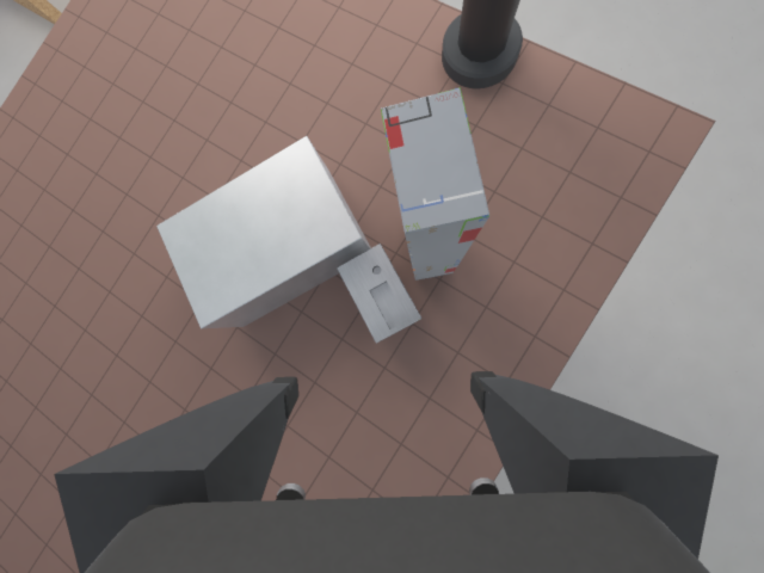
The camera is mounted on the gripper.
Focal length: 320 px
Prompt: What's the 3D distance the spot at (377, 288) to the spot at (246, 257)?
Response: 0.134 meters

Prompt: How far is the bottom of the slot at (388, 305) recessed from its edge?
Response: 0.008 meters

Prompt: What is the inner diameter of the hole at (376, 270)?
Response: 0.009 meters

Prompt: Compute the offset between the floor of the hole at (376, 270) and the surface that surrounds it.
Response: 0.007 meters

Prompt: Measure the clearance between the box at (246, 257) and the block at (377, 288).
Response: 0.007 meters

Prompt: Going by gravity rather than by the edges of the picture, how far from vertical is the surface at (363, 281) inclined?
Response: 90°

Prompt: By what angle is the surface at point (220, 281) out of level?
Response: 0°

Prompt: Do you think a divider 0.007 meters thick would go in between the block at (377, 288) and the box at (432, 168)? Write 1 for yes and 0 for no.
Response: 1

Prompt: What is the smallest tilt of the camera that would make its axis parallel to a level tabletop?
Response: 81°

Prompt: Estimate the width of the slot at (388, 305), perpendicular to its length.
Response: 0.020 meters

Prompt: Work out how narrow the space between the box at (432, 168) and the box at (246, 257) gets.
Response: 0.042 meters

